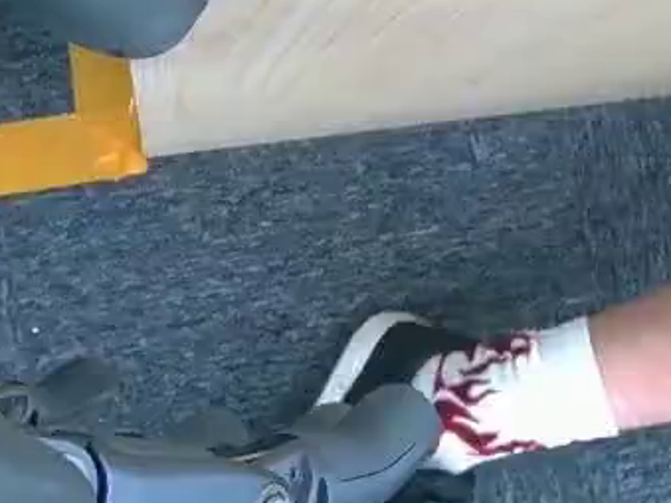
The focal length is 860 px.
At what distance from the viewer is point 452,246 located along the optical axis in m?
0.71

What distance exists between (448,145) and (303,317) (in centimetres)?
18.1

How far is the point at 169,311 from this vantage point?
26.58 inches

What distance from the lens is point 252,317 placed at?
0.69m

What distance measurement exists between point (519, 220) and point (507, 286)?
0.176 feet

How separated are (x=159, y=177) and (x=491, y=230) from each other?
27.1 centimetres

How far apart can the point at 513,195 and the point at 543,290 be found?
81 mm

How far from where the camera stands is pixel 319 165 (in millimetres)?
688

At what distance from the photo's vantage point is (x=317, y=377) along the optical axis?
2.307 ft

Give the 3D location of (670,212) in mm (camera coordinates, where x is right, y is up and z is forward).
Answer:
(268, 33, 739)

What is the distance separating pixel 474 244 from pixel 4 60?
40.1cm

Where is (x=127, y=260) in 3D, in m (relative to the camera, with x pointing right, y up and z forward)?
(-0.165, -0.007, 0.665)

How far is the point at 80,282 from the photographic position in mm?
659

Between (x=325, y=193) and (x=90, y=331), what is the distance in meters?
0.22

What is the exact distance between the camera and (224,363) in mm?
687

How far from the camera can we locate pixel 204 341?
68.3 cm

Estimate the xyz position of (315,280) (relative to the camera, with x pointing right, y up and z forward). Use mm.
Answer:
(-18, -22, 696)

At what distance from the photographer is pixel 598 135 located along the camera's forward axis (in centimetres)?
72.5
